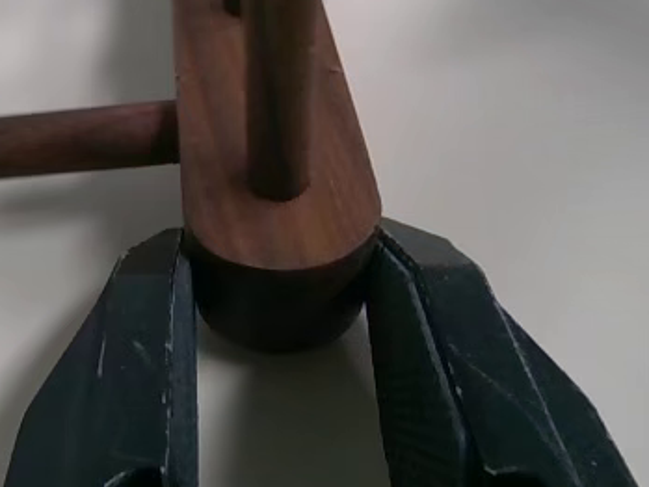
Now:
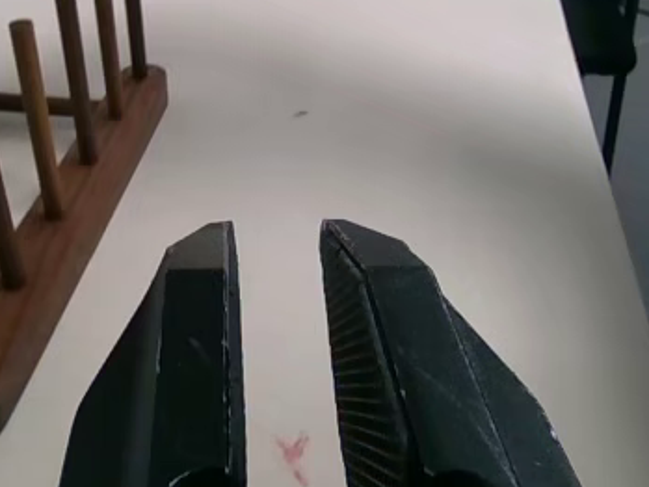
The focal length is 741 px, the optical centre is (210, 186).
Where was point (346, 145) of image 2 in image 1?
out of view
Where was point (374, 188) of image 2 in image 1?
out of view
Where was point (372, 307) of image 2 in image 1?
on the gripper
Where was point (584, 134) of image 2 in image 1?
out of view
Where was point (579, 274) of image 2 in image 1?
out of view
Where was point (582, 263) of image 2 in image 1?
out of view
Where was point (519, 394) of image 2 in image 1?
on the gripper
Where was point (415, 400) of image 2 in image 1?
on the gripper
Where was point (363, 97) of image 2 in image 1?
out of view
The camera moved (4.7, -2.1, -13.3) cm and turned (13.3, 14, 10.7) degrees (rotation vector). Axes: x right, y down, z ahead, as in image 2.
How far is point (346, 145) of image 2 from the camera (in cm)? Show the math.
Same point in image 1: out of view, so can't triangulate
Depth ≈ 34.4 cm
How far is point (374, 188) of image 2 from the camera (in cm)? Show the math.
Same point in image 1: out of view, so can't triangulate
Depth ≈ 31.6 cm
